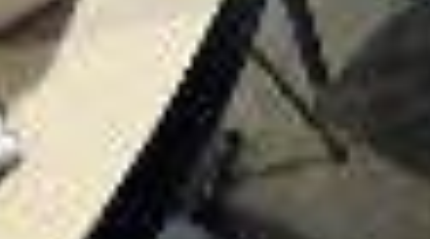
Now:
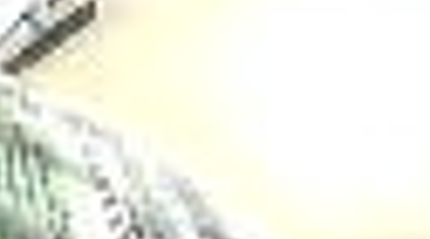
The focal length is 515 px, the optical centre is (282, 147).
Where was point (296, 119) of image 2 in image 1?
out of view
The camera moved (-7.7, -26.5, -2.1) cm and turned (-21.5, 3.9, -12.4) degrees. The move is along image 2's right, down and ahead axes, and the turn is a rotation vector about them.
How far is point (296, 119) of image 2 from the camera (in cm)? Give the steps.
Match in image 1: out of view, so can't triangulate
Depth: about 20.7 cm
